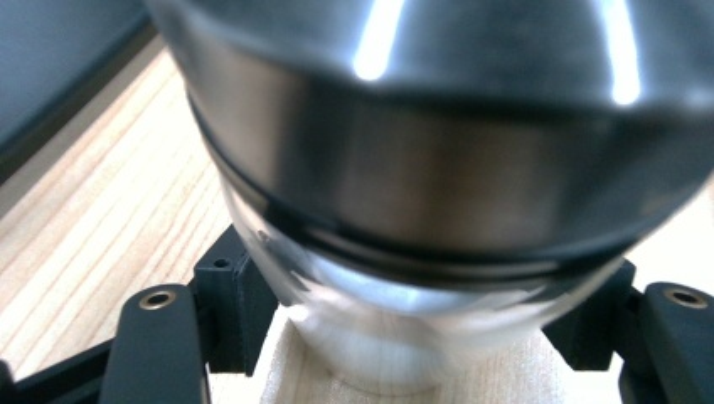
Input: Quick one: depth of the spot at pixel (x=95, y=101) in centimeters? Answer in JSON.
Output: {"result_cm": 21.4}
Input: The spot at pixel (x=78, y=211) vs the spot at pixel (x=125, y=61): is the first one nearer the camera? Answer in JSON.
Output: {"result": true}
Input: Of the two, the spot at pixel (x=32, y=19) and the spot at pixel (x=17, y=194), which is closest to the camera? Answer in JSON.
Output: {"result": "spot at pixel (x=17, y=194)"}
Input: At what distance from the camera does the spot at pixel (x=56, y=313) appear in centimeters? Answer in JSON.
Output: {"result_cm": 14.5}
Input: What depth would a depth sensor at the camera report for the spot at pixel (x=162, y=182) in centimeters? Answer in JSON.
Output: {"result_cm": 18.2}
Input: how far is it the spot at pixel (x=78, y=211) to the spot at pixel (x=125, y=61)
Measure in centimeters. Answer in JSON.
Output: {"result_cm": 11.7}
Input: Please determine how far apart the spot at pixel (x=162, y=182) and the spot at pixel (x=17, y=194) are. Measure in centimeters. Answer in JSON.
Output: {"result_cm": 6.7}
